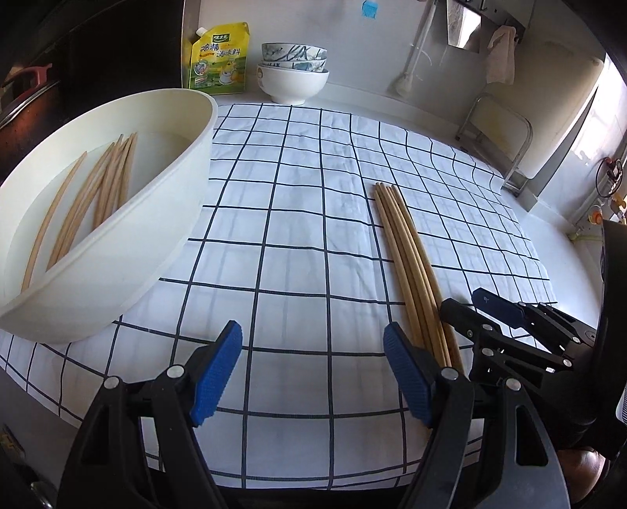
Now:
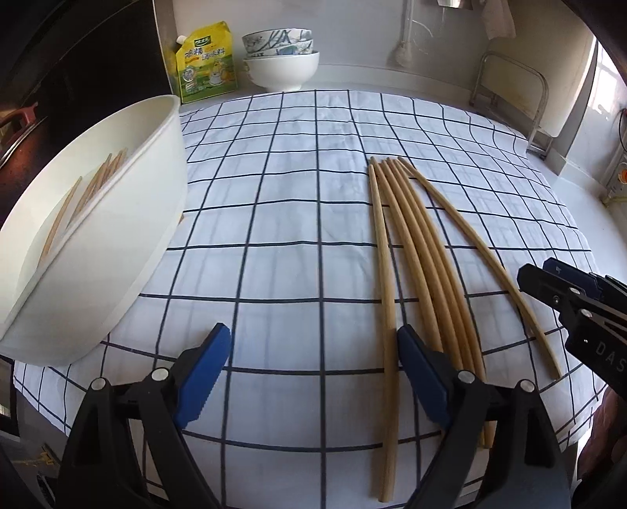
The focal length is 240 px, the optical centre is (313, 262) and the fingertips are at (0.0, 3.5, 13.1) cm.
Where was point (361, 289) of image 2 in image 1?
[358, 291]
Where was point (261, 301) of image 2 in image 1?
[278, 293]
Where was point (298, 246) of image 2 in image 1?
[308, 250]
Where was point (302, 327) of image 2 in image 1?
[313, 316]
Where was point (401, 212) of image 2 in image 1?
[392, 232]
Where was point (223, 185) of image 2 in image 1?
[238, 187]
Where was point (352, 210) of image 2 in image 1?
[352, 227]
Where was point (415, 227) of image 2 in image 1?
[401, 246]
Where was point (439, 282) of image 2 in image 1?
[418, 291]
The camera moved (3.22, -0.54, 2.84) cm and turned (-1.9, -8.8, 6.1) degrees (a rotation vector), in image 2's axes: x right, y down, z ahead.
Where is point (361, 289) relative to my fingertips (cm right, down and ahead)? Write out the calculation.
Match in image 1: (358, 291)
Lens distortion: small
With the camera's turn undone = (358, 291) rotated by (1.9, 8.8, -6.1) degrees = (400, 277)
Parallax in x = 400 − 361 = 39 px
Pixels from centre = 400 − 313 = 87 px
Depth = (focal length × move right − pixels from centre × move ahead) / parallax = (240 × 3.22 − 87 × 2.84) / 39 = (772.8 − 247.08) / 39 = 525.72 / 39 = 13.5 cm
Right of the camera = (x − centre x) × depth / focal length = (361 − 313) × 13.5 / 240 = 2.7 cm
Down from the camera = (y − centre y) × depth / focal length = (289 − 262) × 13.5 / 240 = 1.5 cm
Offset = (right, down, depth) − fingertips = (2.7, 1.5, 13.5) − (0.0, 3.5, 13.1) = (2.7, -2.0, 0.4) cm
If I closed now, would that point be between the fingertips? maybe
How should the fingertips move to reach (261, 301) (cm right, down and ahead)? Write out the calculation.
Match in image 1: (278, 293)
Lens distortion: small
With the camera's turn undone = (278, 293) rotated by (1.9, 8.8, -6.1) degrees = (318, 286)
Parallax in x = 318 − 261 = 57 px
Pixels from centre = 318 − 313 = 5 px
Depth = (focal length × move right − pixels from centre × move ahead) / parallax = (240 × 3.22 − 5 × 2.84) / 57 = (772.8 − 14.2) / 57 = 758.6 / 57 = 13.3 cm
Right of the camera = (x − centre x) × depth / focal length = (261 − 313) × 13.3 / 240 = -2.9 cm
Down from the camera = (y − centre y) × depth / focal length = (301 − 262) × 13.3 / 240 = 2.2 cm
Offset = (right, down, depth) − fingertips = (-2.9, 2.2, 13.3) − (0.0, 3.5, 13.1) = (-2.9, -1.3, 0.2) cm
If I closed now, would that point be between the fingertips? maybe
